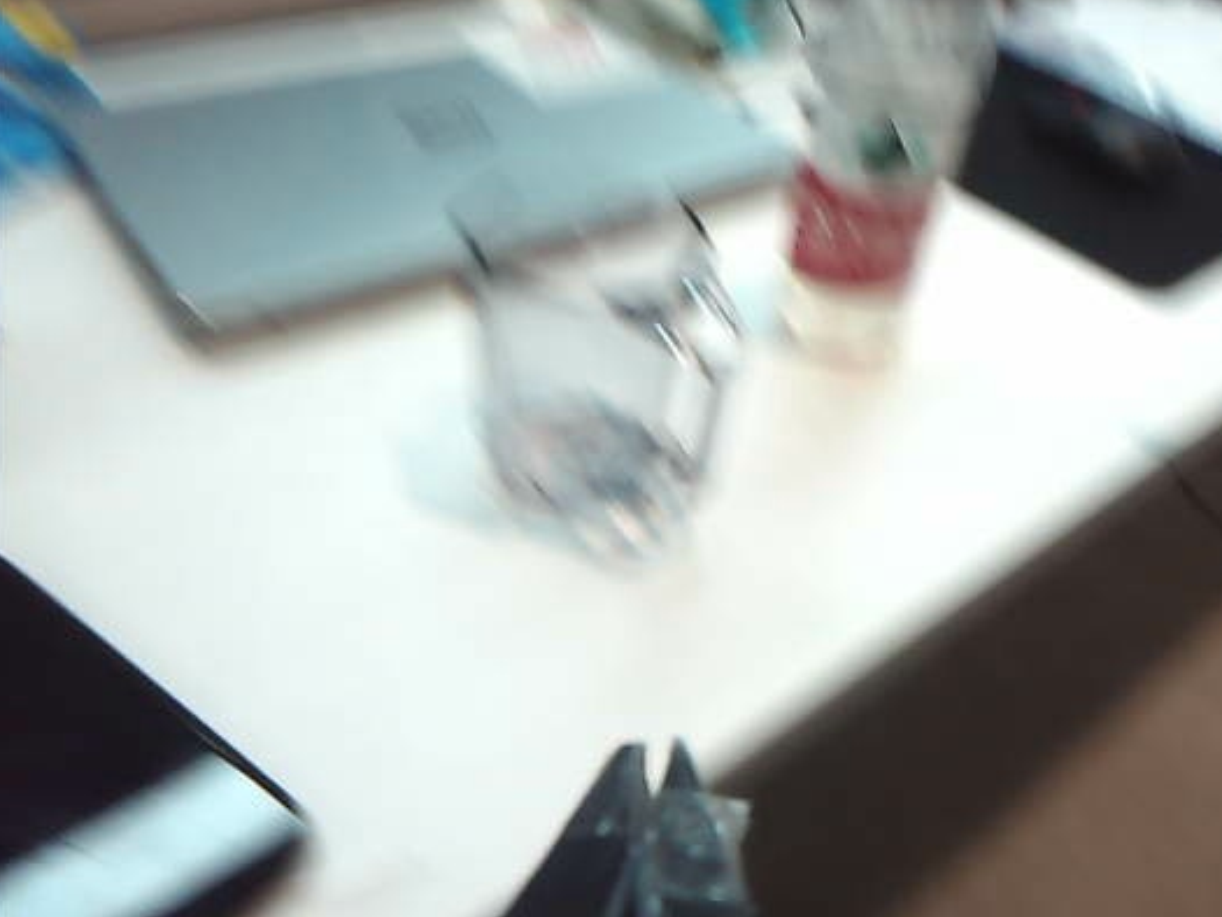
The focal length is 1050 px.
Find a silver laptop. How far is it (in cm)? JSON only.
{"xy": [266, 203], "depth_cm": 47.7}
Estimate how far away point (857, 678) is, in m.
0.34
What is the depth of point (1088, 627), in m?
1.33
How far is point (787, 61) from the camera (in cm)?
74.5
